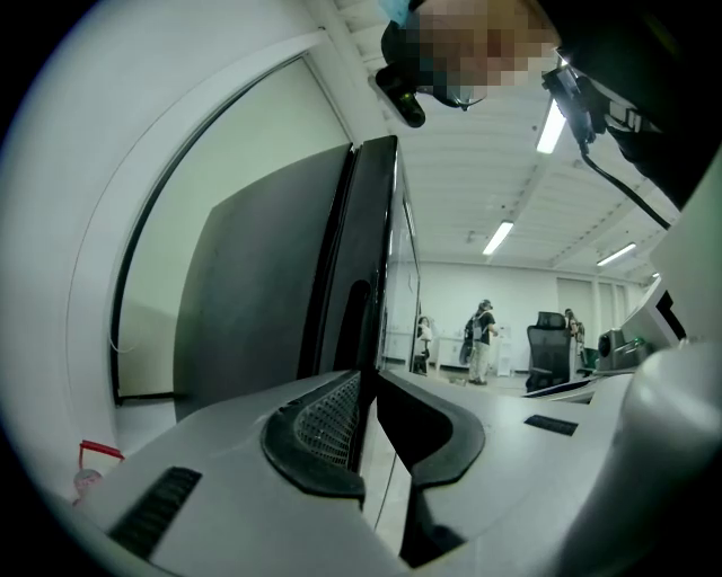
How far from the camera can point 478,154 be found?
1567mm

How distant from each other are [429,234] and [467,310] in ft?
6.731

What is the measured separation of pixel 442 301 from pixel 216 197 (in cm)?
436.7

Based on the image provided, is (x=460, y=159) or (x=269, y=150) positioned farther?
(x=460, y=159)

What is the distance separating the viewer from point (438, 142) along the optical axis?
160.9 centimetres

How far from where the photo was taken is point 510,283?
358.7 cm

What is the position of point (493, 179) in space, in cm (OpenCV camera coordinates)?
(184.4, -154.0, 182.6)

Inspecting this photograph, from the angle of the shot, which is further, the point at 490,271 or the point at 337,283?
the point at 490,271

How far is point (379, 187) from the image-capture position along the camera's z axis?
0.123 metres

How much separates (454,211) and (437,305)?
2.239 meters

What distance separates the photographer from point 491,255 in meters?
3.643

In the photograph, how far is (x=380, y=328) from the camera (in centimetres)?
10.5

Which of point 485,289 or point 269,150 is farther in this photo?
point 485,289

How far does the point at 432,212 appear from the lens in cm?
295.3

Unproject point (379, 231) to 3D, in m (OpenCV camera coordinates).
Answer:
(0.011, -0.040, 0.116)

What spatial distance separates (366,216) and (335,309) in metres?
0.071

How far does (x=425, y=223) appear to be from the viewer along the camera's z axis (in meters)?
3.338

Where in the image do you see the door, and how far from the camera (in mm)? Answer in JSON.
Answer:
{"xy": [361, 259], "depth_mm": 115}
